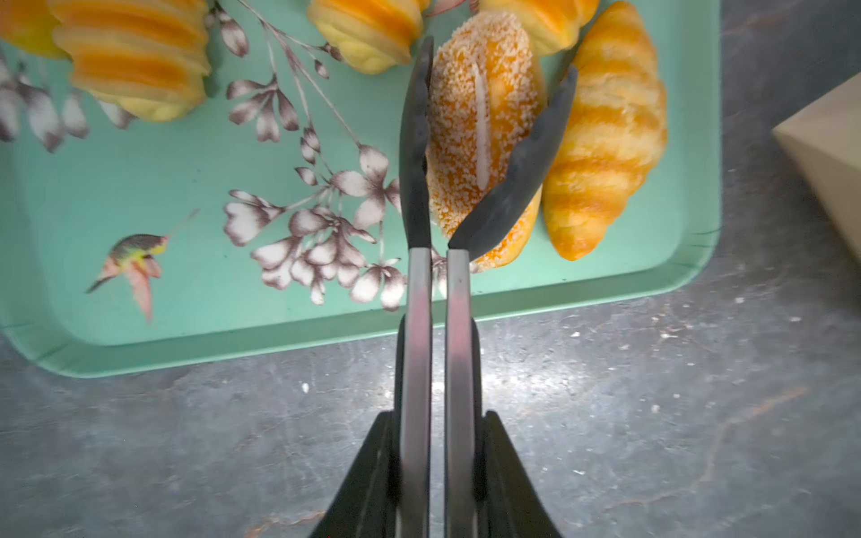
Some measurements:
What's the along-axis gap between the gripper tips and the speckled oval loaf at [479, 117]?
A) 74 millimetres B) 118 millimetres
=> A)
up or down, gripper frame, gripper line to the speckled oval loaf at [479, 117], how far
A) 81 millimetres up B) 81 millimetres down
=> A)
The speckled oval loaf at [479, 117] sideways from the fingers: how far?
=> 19 millimetres right.
